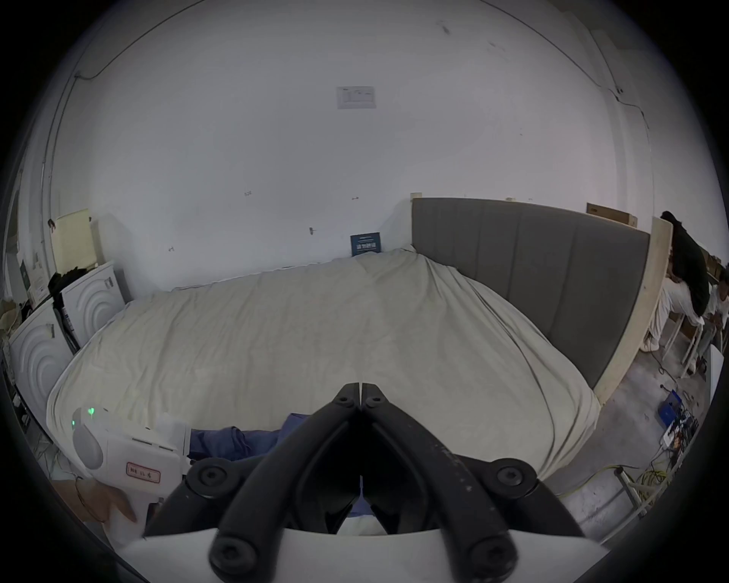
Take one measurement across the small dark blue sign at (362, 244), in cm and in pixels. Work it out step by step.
Physical size ≈ 17.5 cm
Endpoints: (351, 246), (380, 242)
Size in the image = sqrt((380 - 351)^2 + (246 - 242)^2) = 29 px
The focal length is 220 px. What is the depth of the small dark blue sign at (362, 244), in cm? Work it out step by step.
Depth = focal length * physical size / size in the image = 220 * 17.5 / 29 = 132.8 cm
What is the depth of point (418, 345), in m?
0.458
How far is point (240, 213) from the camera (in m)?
1.045
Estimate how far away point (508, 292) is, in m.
0.493
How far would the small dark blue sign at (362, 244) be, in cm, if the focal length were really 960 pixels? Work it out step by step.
Depth = focal length * physical size / size in the image = 960 * 17.5 / 29 = 579.3 cm
